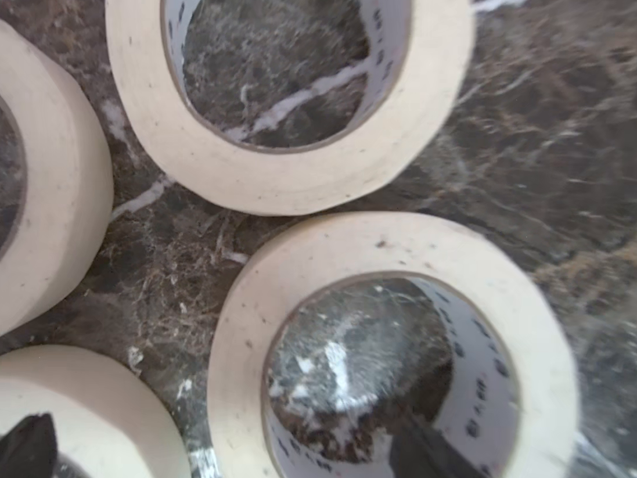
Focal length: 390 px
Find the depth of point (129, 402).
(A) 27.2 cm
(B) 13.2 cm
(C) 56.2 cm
B
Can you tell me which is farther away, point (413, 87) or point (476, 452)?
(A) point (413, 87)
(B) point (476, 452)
B
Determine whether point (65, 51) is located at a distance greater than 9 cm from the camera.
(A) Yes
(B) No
A
